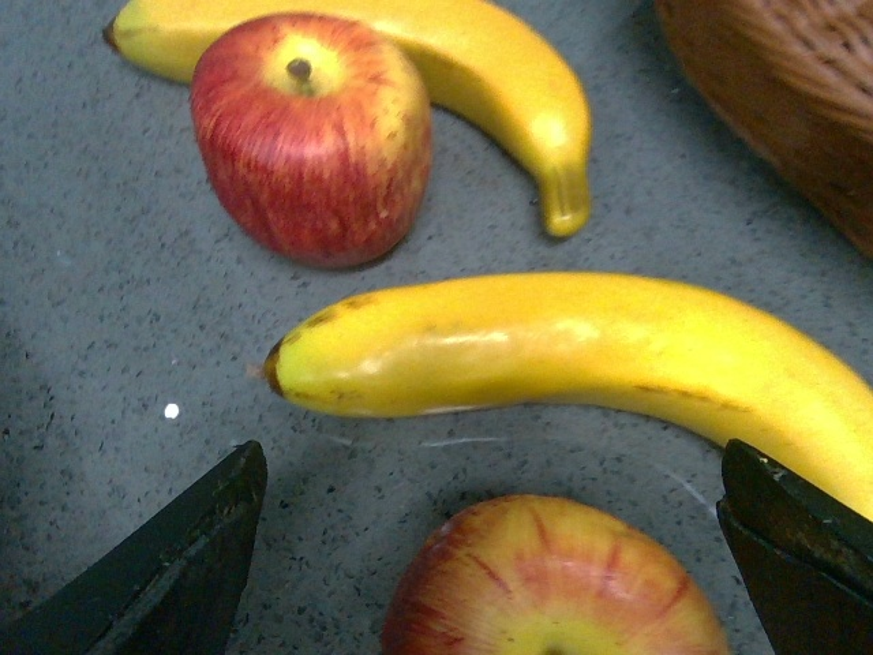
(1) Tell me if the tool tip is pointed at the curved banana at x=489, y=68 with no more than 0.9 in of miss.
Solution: no
